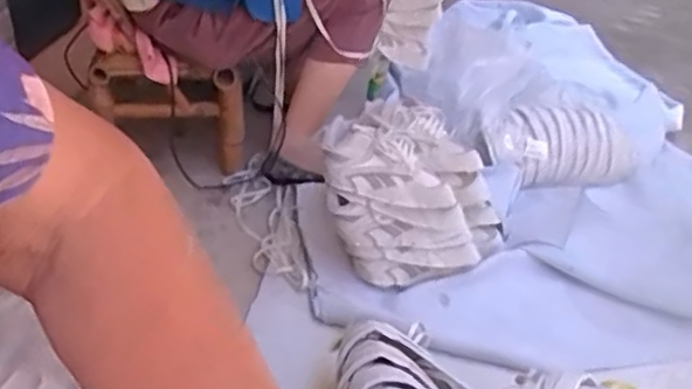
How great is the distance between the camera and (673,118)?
6.143 ft

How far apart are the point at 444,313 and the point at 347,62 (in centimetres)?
50.4

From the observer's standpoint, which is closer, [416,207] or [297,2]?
[416,207]

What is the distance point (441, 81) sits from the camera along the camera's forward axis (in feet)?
5.350

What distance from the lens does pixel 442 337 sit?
1153 millimetres

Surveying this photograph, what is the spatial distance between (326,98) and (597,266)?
582mm

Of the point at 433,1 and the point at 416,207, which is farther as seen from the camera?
the point at 433,1

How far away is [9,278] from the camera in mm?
310

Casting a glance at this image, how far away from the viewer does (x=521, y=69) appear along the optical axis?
1.591m

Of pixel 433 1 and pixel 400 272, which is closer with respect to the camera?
pixel 400 272

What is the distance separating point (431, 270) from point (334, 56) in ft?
1.487

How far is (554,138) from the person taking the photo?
5.089 ft

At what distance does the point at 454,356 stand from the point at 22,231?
0.913 m

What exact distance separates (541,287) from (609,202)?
14.09 inches

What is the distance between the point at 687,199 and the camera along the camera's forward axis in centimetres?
159.6

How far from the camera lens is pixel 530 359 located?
1.115m

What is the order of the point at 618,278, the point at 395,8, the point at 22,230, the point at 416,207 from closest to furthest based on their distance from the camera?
1. the point at 22,230
2. the point at 416,207
3. the point at 618,278
4. the point at 395,8

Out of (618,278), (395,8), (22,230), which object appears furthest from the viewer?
(395,8)

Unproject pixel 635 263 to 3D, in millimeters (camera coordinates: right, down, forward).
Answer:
(538, 129, 1381)

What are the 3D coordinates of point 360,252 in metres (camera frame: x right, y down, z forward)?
(0.024, 0.096, 1.193)

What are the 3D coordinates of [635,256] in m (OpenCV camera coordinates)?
(0.550, 0.119, 1.413)

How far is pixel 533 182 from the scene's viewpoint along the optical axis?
150.1cm

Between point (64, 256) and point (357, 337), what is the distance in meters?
0.685
